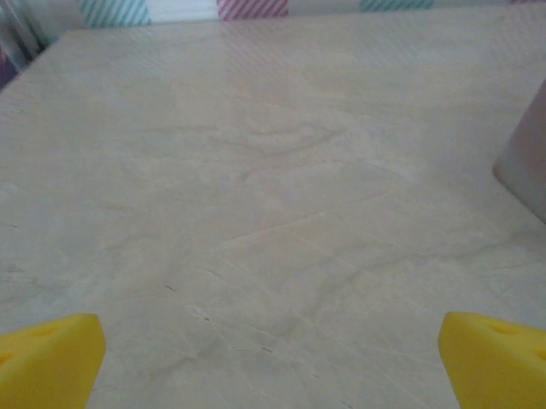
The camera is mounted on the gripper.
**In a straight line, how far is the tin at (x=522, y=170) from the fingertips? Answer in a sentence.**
The straight-line distance between the gripper tips and the tin at (x=522, y=170) is 7.2 in.

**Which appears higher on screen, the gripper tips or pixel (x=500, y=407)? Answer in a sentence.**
The gripper tips are higher in the picture.

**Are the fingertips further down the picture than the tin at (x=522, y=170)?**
Yes.

